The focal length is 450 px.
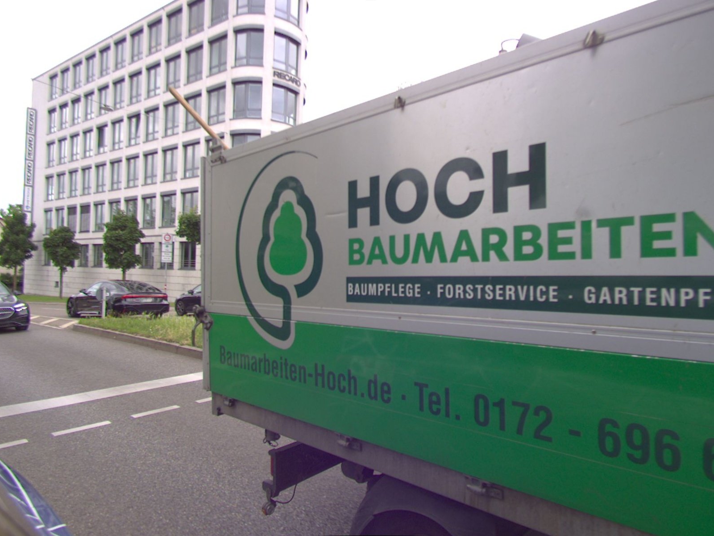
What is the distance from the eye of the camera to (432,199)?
138 cm

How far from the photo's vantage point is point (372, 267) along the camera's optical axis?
61.2 inches

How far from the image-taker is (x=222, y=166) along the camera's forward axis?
6.79 ft

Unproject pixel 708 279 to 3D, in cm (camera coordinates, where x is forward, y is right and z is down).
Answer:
(99, 81, 3)

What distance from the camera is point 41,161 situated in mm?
48799

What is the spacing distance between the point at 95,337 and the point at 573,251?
40.6ft

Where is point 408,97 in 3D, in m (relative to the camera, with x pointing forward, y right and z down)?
(1.47, 0.17, -0.55)

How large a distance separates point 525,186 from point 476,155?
17cm

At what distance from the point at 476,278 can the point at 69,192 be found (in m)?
52.4

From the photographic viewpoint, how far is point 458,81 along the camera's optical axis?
1.32 meters

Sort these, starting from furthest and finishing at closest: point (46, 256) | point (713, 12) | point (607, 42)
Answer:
point (46, 256)
point (607, 42)
point (713, 12)

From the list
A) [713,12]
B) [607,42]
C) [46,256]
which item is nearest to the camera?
[713,12]

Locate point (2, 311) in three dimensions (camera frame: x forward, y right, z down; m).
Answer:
(13.25, -10.19, 1.22)

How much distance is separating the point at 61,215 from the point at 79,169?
6411 millimetres

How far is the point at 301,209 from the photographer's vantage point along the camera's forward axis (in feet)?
6.22

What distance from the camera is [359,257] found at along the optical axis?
70.3 inches

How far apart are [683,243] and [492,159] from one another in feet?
1.73

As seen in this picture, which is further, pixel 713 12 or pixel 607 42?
pixel 607 42

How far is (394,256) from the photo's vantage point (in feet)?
4.79

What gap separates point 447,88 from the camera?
4.46ft

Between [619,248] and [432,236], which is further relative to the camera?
[432,236]

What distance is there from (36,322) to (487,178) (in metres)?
19.0
